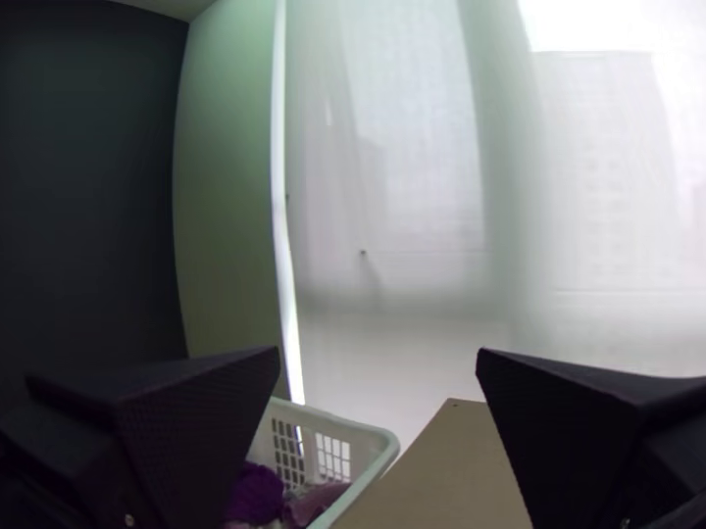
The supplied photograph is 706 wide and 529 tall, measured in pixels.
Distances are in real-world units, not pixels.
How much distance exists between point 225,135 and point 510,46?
0.783m

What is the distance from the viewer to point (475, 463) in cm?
37.4

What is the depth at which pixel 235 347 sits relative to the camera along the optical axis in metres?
0.957

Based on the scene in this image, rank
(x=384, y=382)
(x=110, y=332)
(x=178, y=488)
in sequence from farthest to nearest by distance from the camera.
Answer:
(x=110, y=332)
(x=384, y=382)
(x=178, y=488)

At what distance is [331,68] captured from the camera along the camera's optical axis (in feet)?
2.271

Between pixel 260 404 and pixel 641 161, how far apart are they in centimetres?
62.0

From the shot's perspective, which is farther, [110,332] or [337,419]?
[110,332]

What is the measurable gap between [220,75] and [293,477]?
113.7 centimetres

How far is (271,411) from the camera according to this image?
645 mm

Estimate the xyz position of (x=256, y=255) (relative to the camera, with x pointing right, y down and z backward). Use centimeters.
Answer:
(-25.1, -2.5, -85.6)

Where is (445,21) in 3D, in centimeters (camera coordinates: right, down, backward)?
(17.8, -49.8, -53.8)

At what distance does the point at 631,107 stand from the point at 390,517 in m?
0.708

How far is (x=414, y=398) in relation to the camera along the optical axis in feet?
2.144

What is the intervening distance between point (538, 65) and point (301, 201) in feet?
1.906

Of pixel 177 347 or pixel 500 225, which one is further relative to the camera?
pixel 177 347

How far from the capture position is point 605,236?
1.441 feet

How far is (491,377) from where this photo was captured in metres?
0.094

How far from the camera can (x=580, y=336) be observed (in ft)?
1.542

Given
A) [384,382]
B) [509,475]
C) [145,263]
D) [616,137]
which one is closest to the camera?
[509,475]

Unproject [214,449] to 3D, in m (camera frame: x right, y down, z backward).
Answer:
(-0.033, 0.043, -0.066)

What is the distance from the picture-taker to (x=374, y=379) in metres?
0.703

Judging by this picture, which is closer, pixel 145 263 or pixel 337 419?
pixel 337 419

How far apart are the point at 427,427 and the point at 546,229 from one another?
0.382 m
